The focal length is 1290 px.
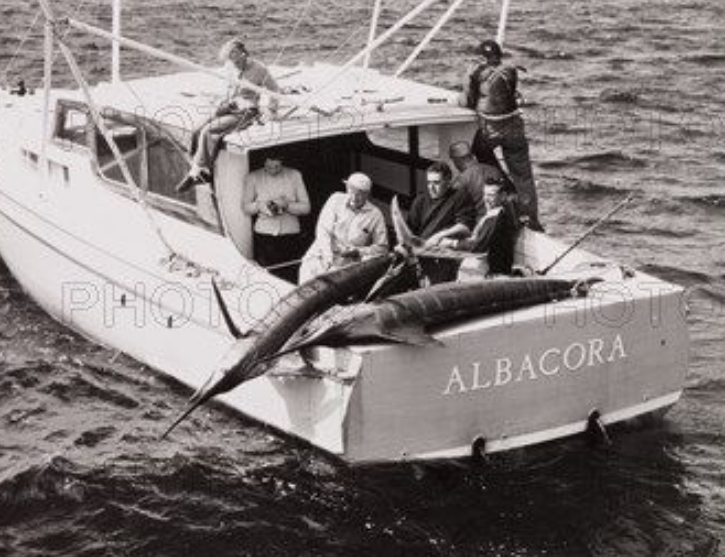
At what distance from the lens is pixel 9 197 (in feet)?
44.6

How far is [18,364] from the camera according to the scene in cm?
1274

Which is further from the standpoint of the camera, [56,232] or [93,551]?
[56,232]

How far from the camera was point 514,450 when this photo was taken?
10.0m

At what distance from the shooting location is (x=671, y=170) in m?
21.1

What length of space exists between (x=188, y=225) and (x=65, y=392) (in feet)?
6.60

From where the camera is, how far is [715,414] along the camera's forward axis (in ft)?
38.4

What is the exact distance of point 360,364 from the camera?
9.01 meters

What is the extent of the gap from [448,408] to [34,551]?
318cm

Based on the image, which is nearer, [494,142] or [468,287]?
[468,287]

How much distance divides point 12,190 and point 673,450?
7.31 metres

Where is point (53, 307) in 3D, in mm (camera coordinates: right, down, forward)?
(-3280, 306, 13508)

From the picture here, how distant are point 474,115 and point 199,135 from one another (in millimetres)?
2594

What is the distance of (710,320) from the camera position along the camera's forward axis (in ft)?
46.9

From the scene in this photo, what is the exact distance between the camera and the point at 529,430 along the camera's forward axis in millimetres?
9718

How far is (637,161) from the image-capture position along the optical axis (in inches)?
858

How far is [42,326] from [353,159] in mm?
3833

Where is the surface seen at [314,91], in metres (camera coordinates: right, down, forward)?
(-0.48, -1.84, 12.59)

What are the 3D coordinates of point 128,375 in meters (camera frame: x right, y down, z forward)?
(-2.26, 0.94, 12.33)

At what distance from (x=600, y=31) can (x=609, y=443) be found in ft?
105
